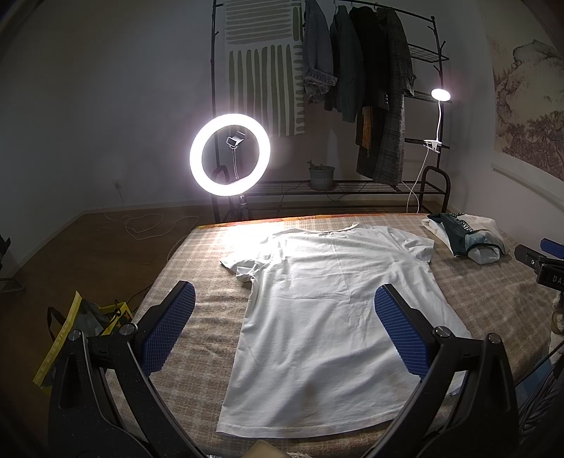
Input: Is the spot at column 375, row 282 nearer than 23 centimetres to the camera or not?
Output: No
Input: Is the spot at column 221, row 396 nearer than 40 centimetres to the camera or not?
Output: Yes
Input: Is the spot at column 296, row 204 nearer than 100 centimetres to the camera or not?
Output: No
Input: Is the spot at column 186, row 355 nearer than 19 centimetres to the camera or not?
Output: No
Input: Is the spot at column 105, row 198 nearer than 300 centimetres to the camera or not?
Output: Yes
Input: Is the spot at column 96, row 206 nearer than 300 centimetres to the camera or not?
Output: Yes
